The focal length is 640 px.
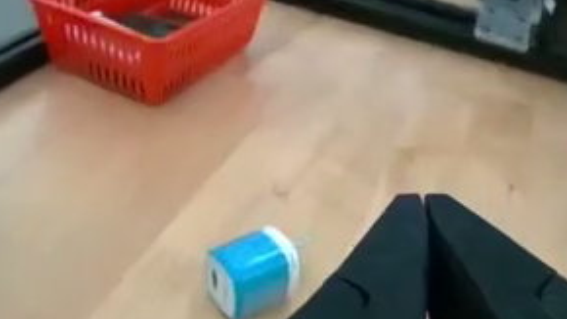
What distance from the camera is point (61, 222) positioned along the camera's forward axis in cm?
34.1

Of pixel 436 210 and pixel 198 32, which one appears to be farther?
pixel 198 32

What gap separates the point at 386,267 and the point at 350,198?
30.4 cm

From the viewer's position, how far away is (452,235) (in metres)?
0.086

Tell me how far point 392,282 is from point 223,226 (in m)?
0.282

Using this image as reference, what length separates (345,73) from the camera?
50.4 cm

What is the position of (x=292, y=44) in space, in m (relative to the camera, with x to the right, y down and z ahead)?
(0.008, -0.098, 0.536)

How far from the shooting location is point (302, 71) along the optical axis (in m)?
0.499

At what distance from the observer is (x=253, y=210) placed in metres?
0.363

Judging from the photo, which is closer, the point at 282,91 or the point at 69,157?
the point at 69,157

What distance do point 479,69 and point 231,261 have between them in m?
0.341

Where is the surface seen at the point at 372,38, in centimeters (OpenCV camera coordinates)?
(8.2, -11.0, 56.6)

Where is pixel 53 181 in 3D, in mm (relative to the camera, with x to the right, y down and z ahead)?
(-125, 11, 367)

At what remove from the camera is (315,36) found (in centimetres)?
55.2

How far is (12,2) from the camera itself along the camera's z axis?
2334mm

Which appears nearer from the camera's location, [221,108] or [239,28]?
[221,108]

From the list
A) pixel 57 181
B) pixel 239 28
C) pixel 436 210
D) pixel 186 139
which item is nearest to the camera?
pixel 436 210

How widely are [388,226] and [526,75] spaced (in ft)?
1.637

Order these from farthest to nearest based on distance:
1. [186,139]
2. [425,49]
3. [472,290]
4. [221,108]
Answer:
[425,49] → [221,108] → [186,139] → [472,290]

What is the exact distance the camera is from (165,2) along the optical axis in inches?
21.54

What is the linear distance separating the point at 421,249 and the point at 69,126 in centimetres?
36.1

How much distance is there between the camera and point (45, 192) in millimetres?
357

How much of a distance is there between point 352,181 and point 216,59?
0.511 ft
